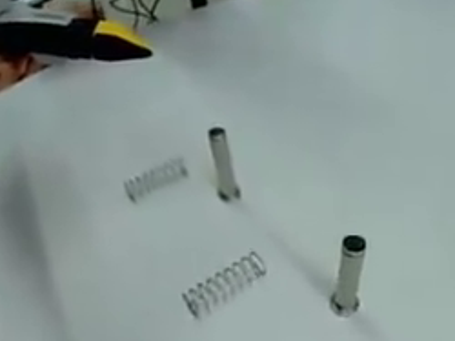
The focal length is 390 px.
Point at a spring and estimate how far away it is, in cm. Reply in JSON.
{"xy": [222, 285], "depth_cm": 23.4}
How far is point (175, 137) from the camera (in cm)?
35.0
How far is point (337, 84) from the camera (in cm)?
38.6
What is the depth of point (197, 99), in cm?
39.6
